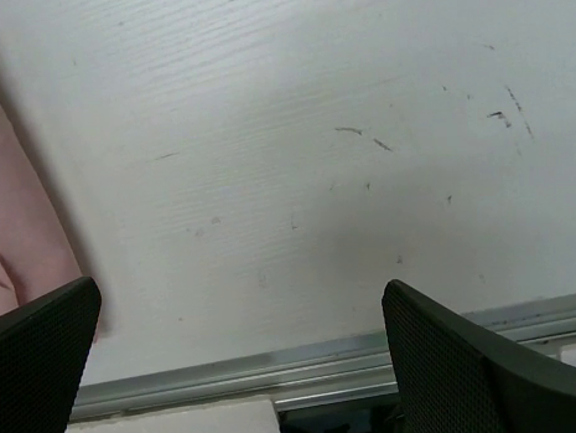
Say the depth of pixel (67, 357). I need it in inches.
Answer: 4.8 inches
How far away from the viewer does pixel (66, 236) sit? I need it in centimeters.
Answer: 31.0 centimeters
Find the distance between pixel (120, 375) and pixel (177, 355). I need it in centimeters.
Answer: 5.1 centimeters
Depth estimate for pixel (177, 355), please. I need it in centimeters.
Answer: 35.3 centimeters
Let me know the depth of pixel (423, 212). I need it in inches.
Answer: 12.2 inches
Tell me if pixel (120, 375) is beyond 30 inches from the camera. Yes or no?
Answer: no
